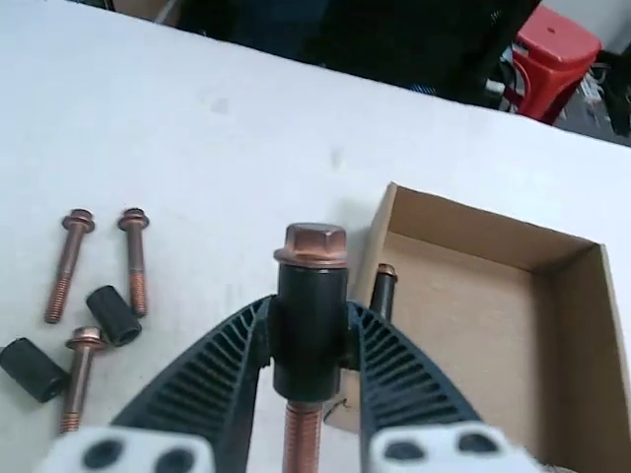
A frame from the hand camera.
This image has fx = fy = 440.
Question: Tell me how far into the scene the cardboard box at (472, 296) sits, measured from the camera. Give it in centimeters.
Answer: 31.9 centimeters.

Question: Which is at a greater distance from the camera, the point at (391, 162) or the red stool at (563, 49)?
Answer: The red stool at (563, 49).

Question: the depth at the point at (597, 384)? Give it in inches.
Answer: 10.5 inches.

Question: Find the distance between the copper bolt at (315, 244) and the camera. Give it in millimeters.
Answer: 119 millimeters.

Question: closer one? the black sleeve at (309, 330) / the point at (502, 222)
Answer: The black sleeve at (309, 330).

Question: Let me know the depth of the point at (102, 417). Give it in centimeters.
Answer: 23.6 centimeters.

